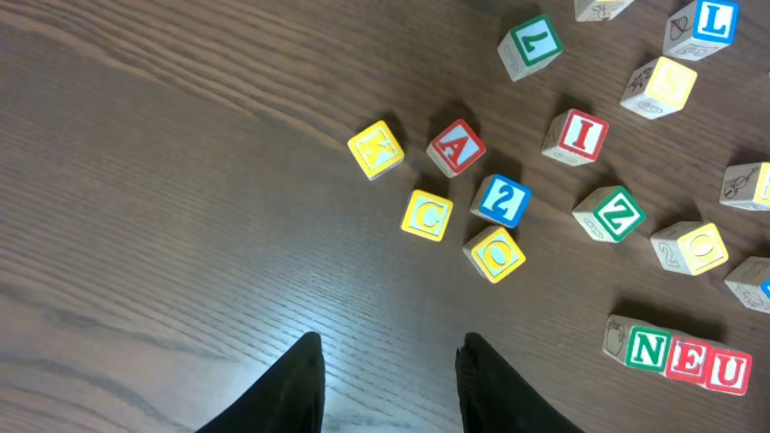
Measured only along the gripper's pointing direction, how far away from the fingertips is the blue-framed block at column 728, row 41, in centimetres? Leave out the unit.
23.2
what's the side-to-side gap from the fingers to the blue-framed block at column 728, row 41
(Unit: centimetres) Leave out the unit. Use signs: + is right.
24.2
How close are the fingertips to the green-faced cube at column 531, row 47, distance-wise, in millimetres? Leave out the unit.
255
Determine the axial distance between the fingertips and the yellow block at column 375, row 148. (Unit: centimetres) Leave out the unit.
19.4
